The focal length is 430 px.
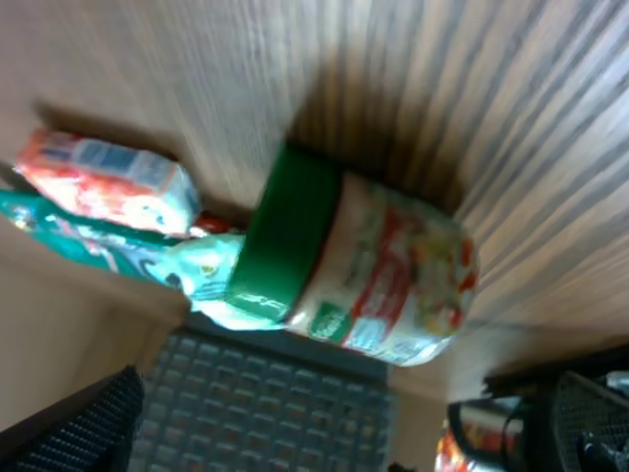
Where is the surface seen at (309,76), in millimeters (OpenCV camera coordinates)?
(-1, -50, 134)

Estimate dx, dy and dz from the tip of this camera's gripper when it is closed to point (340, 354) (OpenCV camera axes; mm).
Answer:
(30, 132, 501)

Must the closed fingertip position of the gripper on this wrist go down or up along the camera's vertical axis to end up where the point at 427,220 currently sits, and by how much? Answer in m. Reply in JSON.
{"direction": "up", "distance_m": 0.040}

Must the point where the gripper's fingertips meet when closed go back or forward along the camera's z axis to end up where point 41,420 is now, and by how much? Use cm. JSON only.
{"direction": "back", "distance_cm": 2.3}

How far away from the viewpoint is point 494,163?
0.14m

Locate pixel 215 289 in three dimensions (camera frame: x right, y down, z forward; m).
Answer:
(-0.056, 0.030, 0.248)

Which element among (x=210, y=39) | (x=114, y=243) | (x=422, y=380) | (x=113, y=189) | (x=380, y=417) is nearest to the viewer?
(x=210, y=39)

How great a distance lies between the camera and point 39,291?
30.72 inches

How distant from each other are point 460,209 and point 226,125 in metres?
0.10

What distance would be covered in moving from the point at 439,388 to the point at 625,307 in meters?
0.55

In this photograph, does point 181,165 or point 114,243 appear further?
point 114,243

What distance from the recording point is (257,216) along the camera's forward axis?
0.15 meters

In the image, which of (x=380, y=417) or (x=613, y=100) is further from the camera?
(x=380, y=417)

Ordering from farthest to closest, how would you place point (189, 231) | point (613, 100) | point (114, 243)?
point (114, 243) > point (189, 231) > point (613, 100)

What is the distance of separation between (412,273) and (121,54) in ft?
0.42

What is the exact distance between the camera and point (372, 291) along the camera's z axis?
0.15m

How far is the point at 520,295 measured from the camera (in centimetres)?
24.7

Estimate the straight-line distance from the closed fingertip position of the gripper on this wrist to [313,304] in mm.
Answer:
53

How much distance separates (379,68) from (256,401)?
529 millimetres

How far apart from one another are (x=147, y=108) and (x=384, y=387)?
49.4cm

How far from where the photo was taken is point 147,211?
0.717ft

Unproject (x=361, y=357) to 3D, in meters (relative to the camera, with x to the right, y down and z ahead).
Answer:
(0.066, 0.169, 0.590)

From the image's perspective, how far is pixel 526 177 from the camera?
14.6 cm

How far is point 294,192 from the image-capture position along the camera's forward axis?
0.15 m

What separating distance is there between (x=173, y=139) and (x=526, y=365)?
1.244 ft

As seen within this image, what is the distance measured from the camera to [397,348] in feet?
0.52

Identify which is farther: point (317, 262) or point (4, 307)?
point (4, 307)
